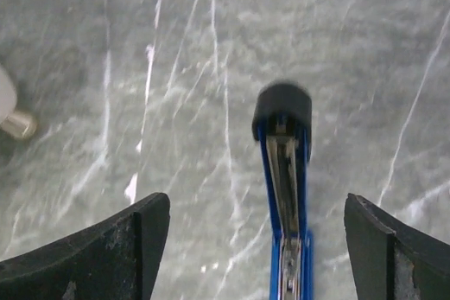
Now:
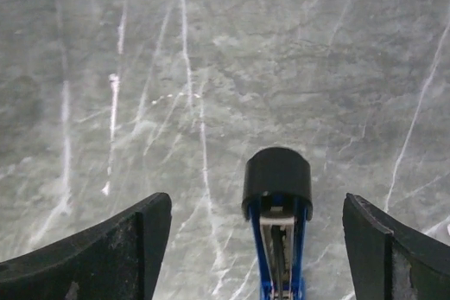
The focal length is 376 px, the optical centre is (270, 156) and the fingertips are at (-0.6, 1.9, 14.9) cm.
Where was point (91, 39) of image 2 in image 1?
[131, 15]
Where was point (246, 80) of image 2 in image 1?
[266, 52]
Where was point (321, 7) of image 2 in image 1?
out of view
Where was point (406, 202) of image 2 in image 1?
[410, 165]
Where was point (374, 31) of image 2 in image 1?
[385, 8]
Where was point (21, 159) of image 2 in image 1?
[67, 119]
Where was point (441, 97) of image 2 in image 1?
[447, 68]
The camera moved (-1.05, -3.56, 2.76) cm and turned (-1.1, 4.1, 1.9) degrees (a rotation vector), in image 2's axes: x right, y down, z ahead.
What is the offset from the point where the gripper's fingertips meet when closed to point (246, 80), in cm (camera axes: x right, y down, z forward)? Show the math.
Match in image 1: (266, 52)
Lens distortion: small
With the camera's turn undone = (266, 52) rotated by (1.1, -4.1, -1.9) degrees = (235, 44)
Shift in y = 44 − 80 = -36 px
Pixels from centre = 44 − 156 = -112 px
Depth = (focal length × move down − pixels from centre × move ahead) / shift = (376 × (-3.56) − (-112) × 2.76) / (-36) = (-1338.56 − (-309.12)) / (-36) = -1029.44 / (-36) = 28.6 cm
Right of the camera = (x − centre x) × depth / focal length = (246 − 270) × 28.6 / 376 = -1.8 cm
Down from the camera = (y − centre y) × depth / focal length = (80 − 156) × 28.6 / 376 = -5.8 cm
Offset = (right, down, depth) − fingertips = (-1.8, -5.8, 28.6) − (-0.6, 1.9, 14.9) = (-1.2, -7.7, 13.7) cm
Between the fingers? no
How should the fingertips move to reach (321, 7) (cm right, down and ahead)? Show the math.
Match in image 1: out of view, so can't triangulate
Depth by eye ≈ 28.1 cm
Right of the camera = (x − centre x) × depth / focal length = (321 − 270) × 28.1 / 376 = 3.8 cm
Down from the camera = (y − centre y) × depth / focal length = (7 − 156) × 28.1 / 376 = -11.1 cm
Offset = (right, down, depth) − fingertips = (3.8, -11.1, 28.1) − (-0.6, 1.9, 14.9) = (4.4, -13.0, 13.2) cm
Between the fingers? no
